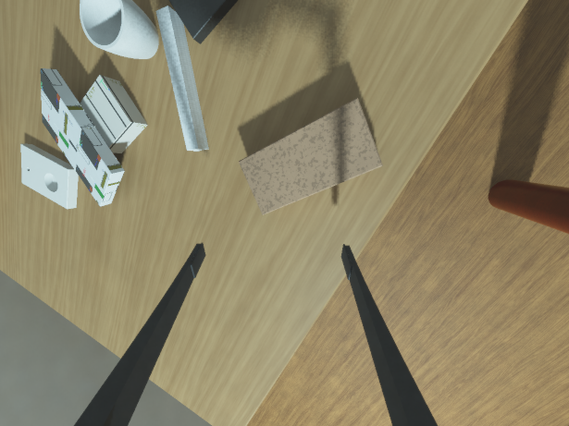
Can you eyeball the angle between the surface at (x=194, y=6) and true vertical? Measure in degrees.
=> About 90 degrees
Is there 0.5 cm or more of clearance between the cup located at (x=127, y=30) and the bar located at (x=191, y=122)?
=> Yes
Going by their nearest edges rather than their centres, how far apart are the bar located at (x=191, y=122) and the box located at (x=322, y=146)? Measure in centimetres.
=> About 4.3 cm
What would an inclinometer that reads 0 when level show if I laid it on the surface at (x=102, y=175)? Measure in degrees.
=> About 19 degrees
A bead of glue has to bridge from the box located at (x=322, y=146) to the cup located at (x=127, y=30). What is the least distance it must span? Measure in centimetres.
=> About 12.7 cm
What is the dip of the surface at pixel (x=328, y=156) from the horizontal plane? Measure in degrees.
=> About 0 degrees
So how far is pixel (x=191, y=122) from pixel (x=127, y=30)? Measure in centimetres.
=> About 7.6 cm
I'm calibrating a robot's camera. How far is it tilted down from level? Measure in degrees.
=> About 69 degrees
